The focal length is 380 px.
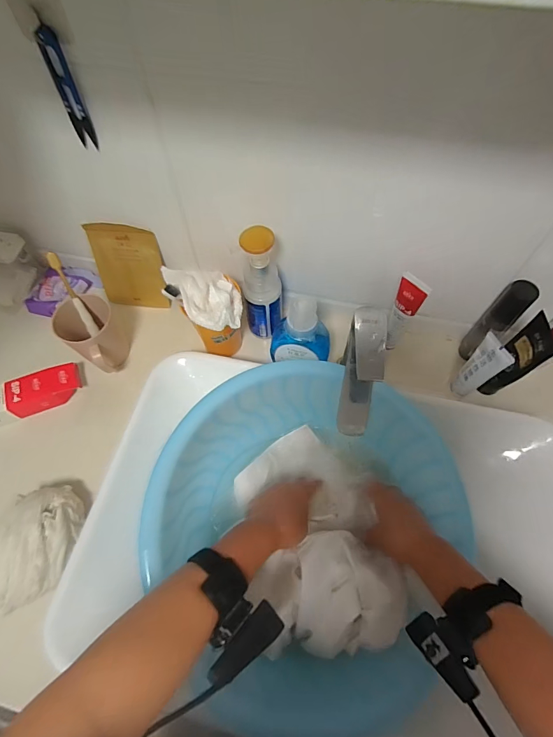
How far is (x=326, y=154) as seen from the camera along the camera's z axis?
1.621ft

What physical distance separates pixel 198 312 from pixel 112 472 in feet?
0.777

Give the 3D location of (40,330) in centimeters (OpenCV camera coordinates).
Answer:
(-43.5, -7.0, 69.3)

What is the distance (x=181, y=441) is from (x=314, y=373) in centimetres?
18.8

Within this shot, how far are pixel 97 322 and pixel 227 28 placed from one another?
40.5 centimetres

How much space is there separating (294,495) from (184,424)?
150mm

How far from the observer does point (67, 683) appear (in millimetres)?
232

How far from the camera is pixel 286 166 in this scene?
0.499 metres

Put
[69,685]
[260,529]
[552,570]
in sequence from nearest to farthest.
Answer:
1. [69,685]
2. [260,529]
3. [552,570]

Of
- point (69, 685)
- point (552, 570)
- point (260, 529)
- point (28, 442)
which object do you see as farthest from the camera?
point (28, 442)

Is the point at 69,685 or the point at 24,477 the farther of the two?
the point at 24,477

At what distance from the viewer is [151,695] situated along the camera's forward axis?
0.833 ft

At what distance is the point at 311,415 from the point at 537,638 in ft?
1.081

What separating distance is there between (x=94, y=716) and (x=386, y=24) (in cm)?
62.5

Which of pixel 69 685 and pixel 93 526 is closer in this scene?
pixel 69 685

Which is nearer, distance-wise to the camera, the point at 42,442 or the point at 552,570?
the point at 552,570

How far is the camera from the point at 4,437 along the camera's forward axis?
22.88 inches

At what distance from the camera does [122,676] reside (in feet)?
0.801

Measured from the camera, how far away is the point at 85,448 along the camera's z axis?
61.0cm

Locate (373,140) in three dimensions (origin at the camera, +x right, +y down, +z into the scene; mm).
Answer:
(124, -290, 479)

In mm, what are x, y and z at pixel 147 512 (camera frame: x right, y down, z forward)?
(-130, 146, 380)

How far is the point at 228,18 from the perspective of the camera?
36.7cm

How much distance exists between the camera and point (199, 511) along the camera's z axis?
1.613ft
